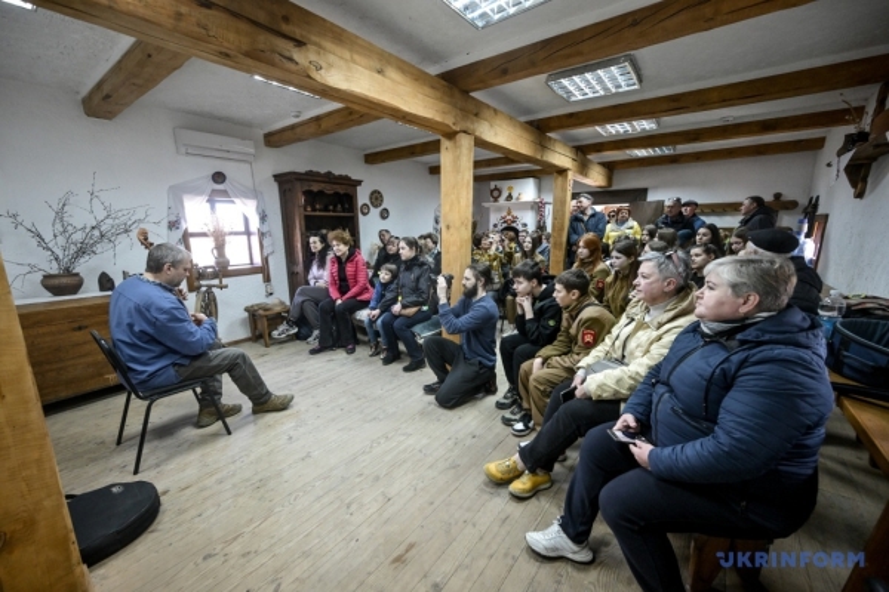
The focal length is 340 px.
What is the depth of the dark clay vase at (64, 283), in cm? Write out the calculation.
Edges: (40, 283), (83, 281)
Actual size ≈ 35.3 cm
Apparent size = √((83 - 40)² + (283 - 281)²) = 43 px
Depth = focal length · actual size / apparent size = 340 · 35.3 / 43 = 279.1 cm
